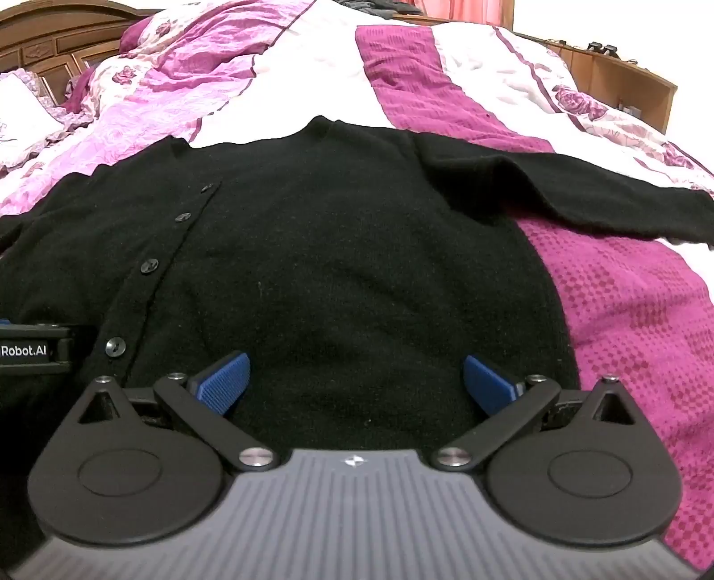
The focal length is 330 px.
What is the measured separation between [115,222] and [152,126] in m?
0.445

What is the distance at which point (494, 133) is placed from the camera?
0.383m

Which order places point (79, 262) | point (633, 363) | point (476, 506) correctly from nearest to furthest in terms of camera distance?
point (476, 506)
point (633, 363)
point (79, 262)

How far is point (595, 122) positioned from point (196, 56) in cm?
110.2

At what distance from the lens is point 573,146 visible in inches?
13.88

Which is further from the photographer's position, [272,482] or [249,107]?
[249,107]

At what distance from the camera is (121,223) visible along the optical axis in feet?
0.728

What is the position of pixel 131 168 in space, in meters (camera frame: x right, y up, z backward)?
(-0.268, 0.134, -0.319)

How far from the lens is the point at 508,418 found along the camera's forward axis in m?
0.068

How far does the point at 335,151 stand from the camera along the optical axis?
0.313m

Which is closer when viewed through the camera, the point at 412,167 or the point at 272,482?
the point at 272,482

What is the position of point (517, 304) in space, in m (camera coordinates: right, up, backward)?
(0.082, -0.012, -0.156)

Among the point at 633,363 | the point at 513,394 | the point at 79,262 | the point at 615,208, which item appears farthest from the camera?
the point at 615,208

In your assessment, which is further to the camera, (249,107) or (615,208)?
(249,107)

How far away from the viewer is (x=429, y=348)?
14.8 cm

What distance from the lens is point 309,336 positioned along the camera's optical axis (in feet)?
0.489

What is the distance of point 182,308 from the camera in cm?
15.9

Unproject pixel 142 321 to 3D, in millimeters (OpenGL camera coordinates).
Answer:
(-115, -22, -153)

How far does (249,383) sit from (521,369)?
12.1cm

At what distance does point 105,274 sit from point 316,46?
748 mm

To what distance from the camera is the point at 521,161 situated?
0.296 m

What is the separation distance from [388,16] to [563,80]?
6.008 ft

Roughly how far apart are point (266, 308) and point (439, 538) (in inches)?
5.29
